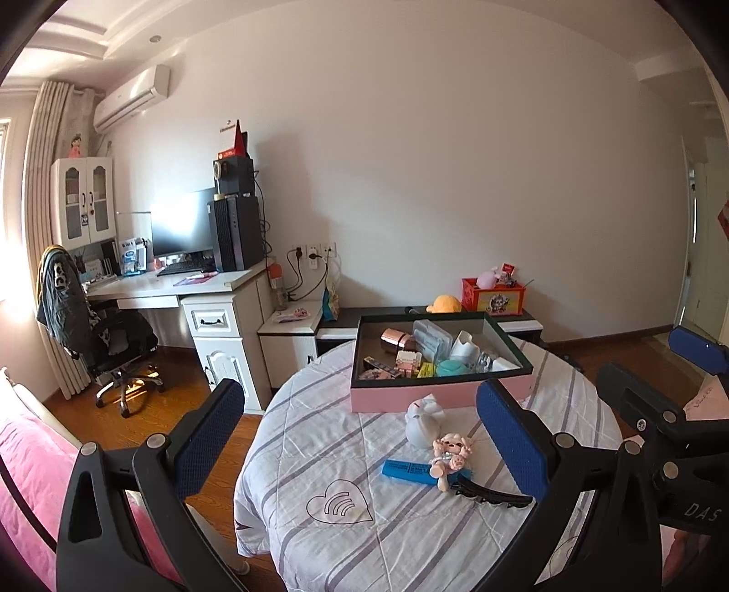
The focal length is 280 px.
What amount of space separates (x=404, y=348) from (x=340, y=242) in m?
1.129

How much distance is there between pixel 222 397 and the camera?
3.46 inches

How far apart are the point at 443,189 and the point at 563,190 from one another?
850 millimetres

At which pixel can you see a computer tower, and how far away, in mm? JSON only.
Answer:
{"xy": [237, 232], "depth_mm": 1218}

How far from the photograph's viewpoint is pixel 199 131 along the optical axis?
4.454 ft

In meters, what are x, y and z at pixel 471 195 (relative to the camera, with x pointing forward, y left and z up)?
(1.406, -0.637, 0.587)

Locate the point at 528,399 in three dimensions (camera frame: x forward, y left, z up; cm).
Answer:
(35.8, -26.6, -15.6)

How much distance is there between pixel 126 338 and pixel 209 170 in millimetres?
1152

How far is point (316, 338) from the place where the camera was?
131.8 centimetres

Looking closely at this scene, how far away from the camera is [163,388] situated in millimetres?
1466

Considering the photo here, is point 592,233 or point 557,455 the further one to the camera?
point 592,233

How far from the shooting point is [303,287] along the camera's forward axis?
1.609m

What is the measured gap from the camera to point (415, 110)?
128.3cm

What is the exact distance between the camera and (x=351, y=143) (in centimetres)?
136.4

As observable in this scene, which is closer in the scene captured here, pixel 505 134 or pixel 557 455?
pixel 557 455

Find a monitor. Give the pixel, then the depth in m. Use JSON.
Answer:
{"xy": [182, 226], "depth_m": 1.393}

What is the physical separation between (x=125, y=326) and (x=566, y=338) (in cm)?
297.8

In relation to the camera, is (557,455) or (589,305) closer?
(557,455)

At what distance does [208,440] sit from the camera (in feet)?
0.246
